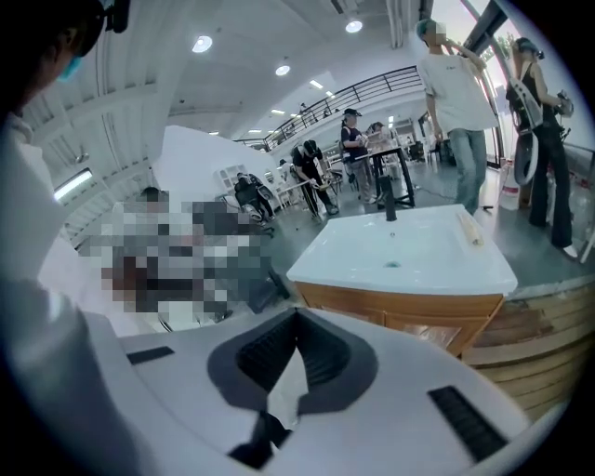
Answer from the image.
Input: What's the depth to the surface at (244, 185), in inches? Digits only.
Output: 94.2
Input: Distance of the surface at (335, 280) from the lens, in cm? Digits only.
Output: 35.8
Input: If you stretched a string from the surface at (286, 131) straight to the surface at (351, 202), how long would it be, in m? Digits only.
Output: 5.576
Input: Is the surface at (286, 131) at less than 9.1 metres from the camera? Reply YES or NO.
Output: YES.
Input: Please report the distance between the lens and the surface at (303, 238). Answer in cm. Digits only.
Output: 197.6
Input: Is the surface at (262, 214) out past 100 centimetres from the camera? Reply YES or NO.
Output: YES.
